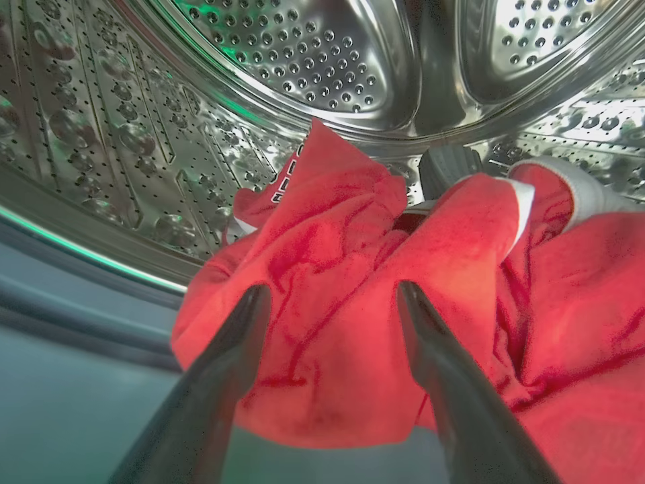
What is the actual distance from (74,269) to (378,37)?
309 millimetres

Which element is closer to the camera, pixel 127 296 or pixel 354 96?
pixel 127 296

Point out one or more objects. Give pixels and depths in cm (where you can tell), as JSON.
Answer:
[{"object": "drum", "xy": [318, 54], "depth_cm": 33.1}, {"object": "red clothes", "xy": [452, 269]}]

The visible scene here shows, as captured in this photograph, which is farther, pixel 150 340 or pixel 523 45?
pixel 523 45

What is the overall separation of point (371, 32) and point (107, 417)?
0.345 metres

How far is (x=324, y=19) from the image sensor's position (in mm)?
304

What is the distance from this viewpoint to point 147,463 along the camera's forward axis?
5.4cm

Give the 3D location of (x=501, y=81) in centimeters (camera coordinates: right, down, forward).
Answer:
(17.3, -15.6, 30.9)

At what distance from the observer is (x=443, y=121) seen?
35.3 centimetres

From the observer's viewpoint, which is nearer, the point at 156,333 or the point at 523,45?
the point at 156,333

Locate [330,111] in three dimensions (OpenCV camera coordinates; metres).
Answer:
(0.010, -0.146, 0.375)

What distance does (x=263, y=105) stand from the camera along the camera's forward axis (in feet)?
1.244

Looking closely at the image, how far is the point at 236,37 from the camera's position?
1.091 ft

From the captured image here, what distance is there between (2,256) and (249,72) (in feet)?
0.979

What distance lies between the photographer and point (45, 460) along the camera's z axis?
97 mm

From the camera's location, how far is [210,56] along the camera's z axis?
13.57 inches

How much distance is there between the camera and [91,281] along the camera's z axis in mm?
143

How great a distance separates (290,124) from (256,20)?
0.329 feet
